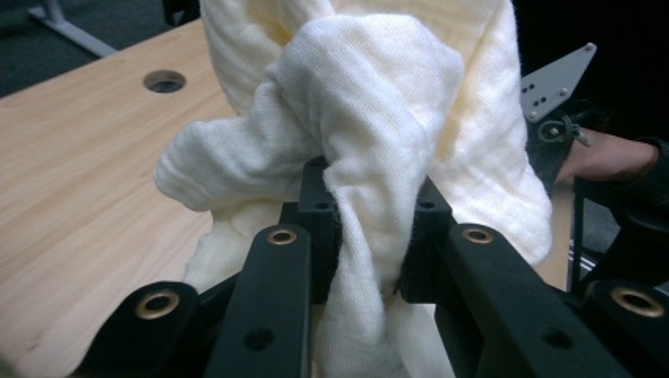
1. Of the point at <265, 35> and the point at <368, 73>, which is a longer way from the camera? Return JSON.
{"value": "point at <265, 35>"}
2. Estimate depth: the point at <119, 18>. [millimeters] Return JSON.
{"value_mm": 1652}
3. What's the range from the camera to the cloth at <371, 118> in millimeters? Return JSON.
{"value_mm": 83}
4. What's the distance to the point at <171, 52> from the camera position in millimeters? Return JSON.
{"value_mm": 474}
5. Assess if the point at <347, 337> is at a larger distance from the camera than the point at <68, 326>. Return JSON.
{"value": false}
